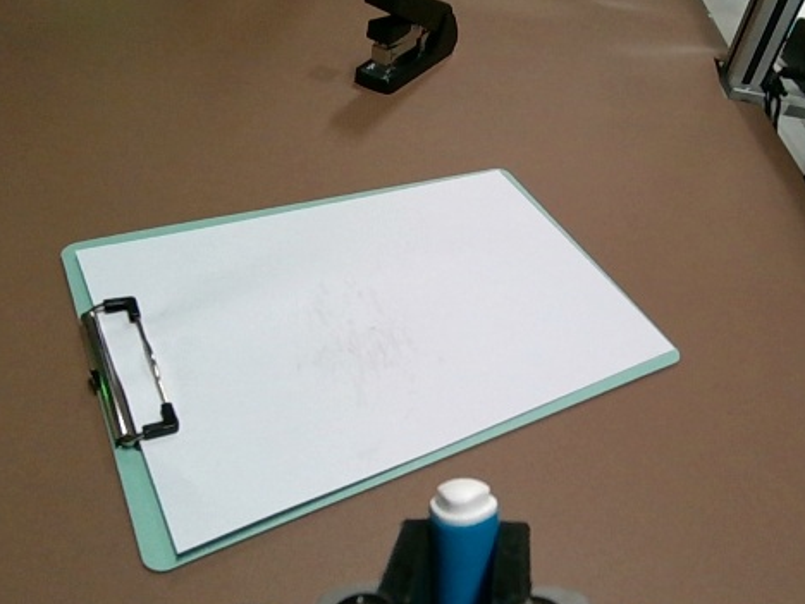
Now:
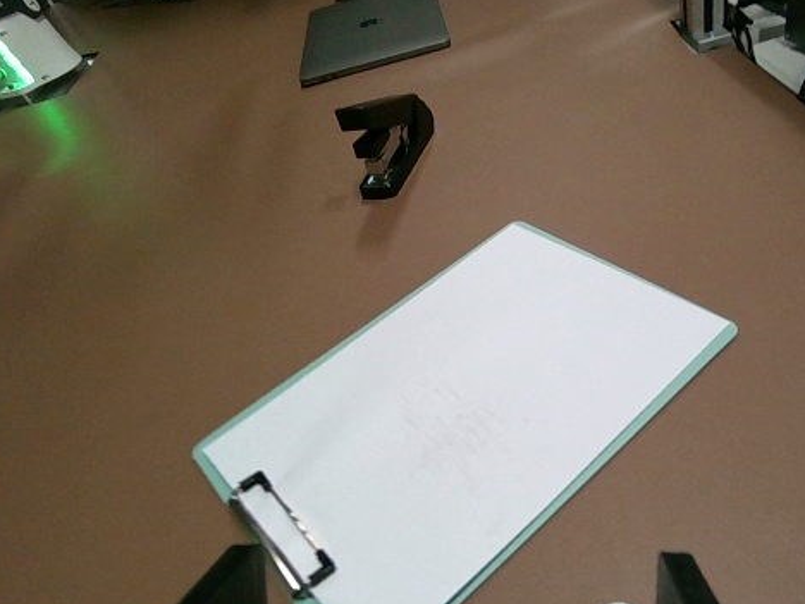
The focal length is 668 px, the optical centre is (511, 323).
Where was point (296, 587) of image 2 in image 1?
[124, 432]
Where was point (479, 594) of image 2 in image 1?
[325, 513]
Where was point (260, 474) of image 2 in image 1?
[132, 301]
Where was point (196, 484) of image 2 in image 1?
[54, 283]
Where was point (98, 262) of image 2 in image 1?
[35, 15]
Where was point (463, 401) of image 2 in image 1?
[383, 316]
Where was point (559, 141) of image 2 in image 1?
[571, 116]
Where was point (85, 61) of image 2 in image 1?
out of view
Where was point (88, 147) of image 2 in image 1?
out of view
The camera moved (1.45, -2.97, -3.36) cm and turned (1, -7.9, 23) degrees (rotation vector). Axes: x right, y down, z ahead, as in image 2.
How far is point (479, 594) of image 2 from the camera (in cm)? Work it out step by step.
In image 1: (325, 513)
Lens distortion: small
With the camera's turn undone = (325, 513) rotated by (-1, 7.9, -23) degrees = (507, 560)
Parallax in y = 560 - 594 = -34 px
Pixels from centre = 560 - 323 = 237 px
Depth = (focal length × move down - pixels from centre × move ahead) / parallax = (668 × (-2.97) - 237 × (-3.36)) / (-34) = (-1983.96 - (-796.32)) / (-34) = -1187.64 / (-34) = 34.9 cm
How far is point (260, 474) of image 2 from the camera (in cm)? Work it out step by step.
In image 1: (132, 301)
Lens distortion: small
With the camera's turn undone = (132, 301) rotated by (-1, 7.9, -23) degrees = (265, 436)
Parallax in y = 436 - 474 = -38 px
Pixels from centre = 436 - 323 = 113 px
Depth = (focal length × move down - pixels from centre × move ahead) / parallax = (668 × (-2.97) - 113 × (-3.36)) / (-38) = (-1983.96 - (-379.68)) / (-38) = -1604.28 / (-38) = 42.2 cm
